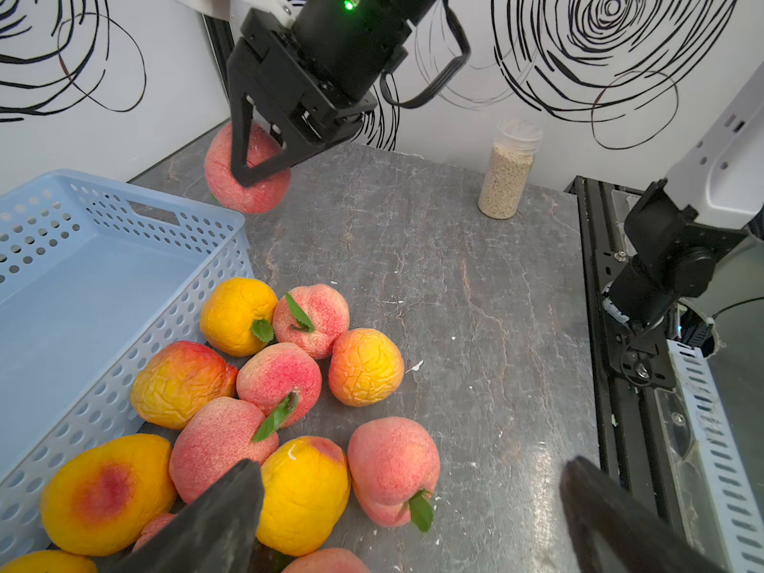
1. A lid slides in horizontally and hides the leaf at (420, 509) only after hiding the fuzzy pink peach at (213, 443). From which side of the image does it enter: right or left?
Left
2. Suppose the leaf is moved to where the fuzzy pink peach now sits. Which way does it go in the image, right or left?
Left
